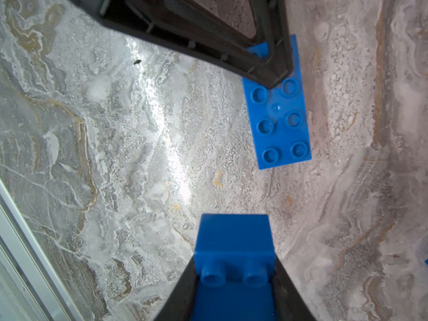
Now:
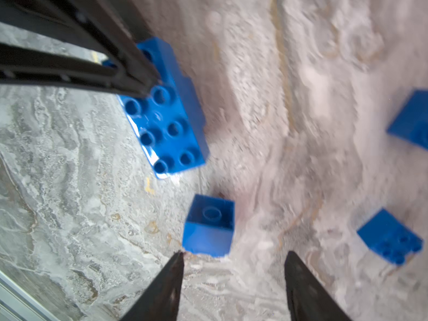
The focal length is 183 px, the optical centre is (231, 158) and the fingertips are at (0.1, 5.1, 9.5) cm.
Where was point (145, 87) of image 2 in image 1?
[277, 78]
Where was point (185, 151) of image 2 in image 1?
[299, 143]
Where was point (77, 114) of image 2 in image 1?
[170, 99]
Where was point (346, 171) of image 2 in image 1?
[425, 192]
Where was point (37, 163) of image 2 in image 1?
[116, 141]
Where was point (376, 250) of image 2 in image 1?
out of view
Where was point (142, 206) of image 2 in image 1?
[205, 200]
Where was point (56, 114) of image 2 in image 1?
[150, 96]
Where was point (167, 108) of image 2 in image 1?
[289, 100]
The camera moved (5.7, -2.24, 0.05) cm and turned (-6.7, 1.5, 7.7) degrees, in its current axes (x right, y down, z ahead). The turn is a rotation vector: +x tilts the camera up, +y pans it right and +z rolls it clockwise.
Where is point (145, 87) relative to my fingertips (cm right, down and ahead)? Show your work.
Match in image 1: (277, 78)
Lens distortion: small
Corrected for the turn = (277, 78) rotated by (6.7, -1.5, -7.7) degrees = (261, 46)
Shift in x = 261 − 145 = 116 px
Pixels from centre = 261 − 231 = 30 px
Depth = (focal length × move right − pixels from centre × move ahead) ÷ shift = (183 × 5.7 − 30 × 0.05) ÷ 116 = (1043.1 − 1.5) ÷ 116 = 1041.6 ÷ 116 = 9.0 cm
Right of the camera ≈ -4.3 cm
Down from the camera ≈ -3.2 cm
From the fingertips = (right, down, depth) − fingertips = (-4.3, -3.2, 9.0) − (0.1, 5.1, 9.5) = (-4.4, -8.3, -0.5) cm
Is that point where the fingertips would close? no
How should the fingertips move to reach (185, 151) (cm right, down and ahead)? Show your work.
Match in image 1: (299, 143)
Lens distortion: small
Corrected for the turn = (299, 143) rotated by (6.7, -1.5, -7.7) degrees = (291, 113)
Shift in x = 291 − 185 = 106 px
Pixels from centre = 291 − 231 = 60 px
Depth = (focal length × move right − pixels from centre × move ahead) ÷ shift = (183 × 5.7 − 60 × 0.05) ÷ 106 = (1043.1 − 3) ÷ 106 = 1040.1 ÷ 106 = 9.8 cm
Right of the camera = (x − centre x) × depth ÷ focal length = (185 − 231) × 9.8 ÷ 183 = -2.5 cm
Down from the camera = (y − centre y) × depth ÷ focal length = (151 − 158) × 9.8 ÷ 183 = -0.4 cm
From the fingertips = (right, down, depth) − fingertips = (-2.5, -0.4, 9.8) − (0.1, 5.1, 9.5) = (-2.6, -5.5, 0.3) cm
Is that point where the fingertips would close? no
